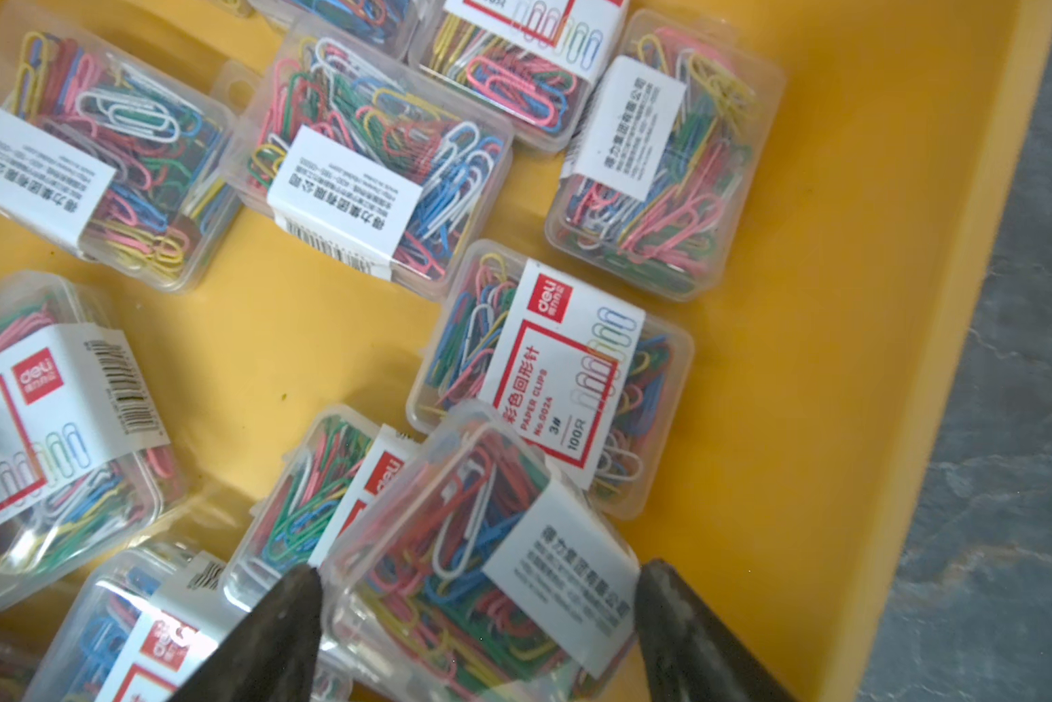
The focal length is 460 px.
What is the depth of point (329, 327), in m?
0.139
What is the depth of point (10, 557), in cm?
10.9
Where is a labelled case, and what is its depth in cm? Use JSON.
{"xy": [115, 114], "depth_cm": 12.2}
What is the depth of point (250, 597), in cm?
11.2
